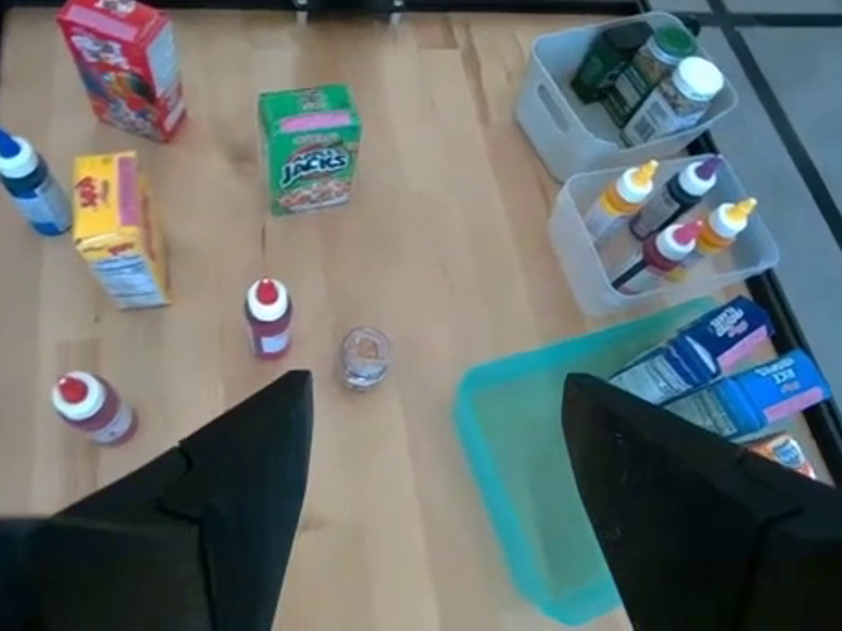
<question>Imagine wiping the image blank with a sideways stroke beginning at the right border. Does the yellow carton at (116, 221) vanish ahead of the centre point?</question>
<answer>no</answer>
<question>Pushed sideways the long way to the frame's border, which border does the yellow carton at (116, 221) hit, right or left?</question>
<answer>right</answer>
